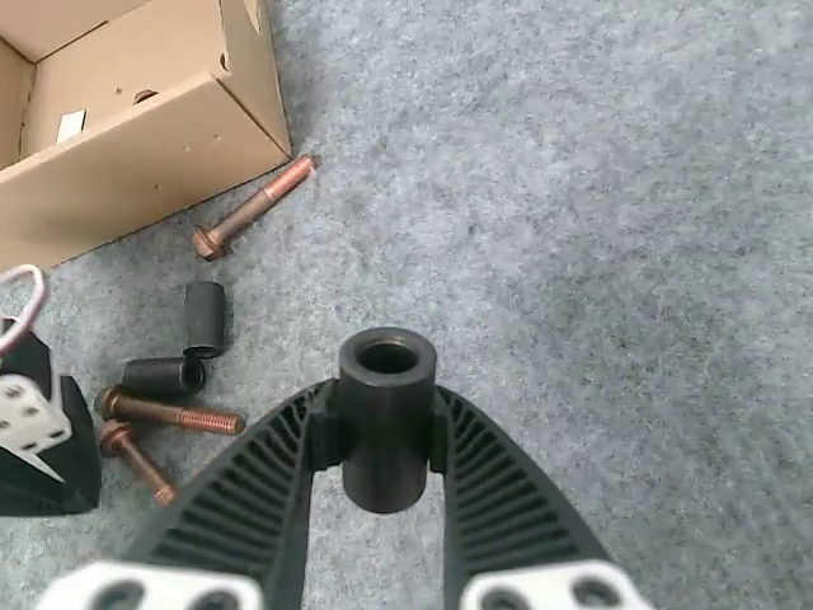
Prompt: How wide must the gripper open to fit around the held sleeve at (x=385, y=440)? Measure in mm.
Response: 19 millimetres

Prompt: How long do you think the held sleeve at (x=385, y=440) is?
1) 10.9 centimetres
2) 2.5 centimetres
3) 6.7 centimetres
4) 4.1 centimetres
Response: 4

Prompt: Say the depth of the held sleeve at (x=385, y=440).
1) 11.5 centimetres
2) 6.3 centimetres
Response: 1

